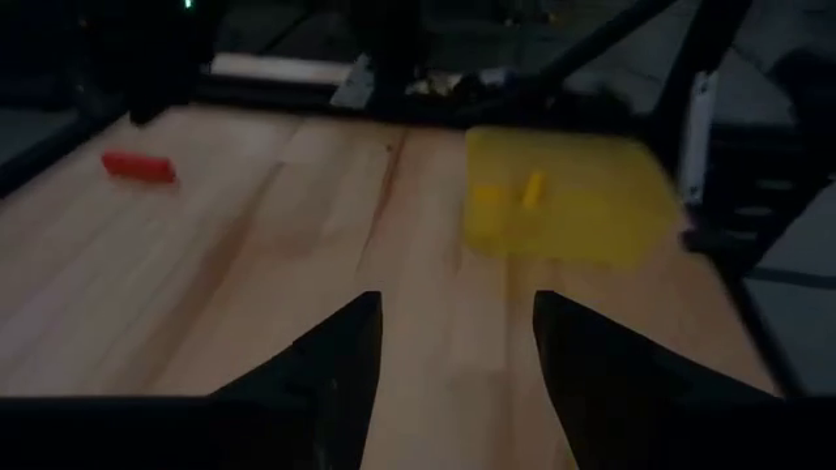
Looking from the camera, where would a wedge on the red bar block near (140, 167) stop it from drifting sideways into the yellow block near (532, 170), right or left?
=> right
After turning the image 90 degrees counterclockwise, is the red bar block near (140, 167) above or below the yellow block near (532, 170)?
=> below
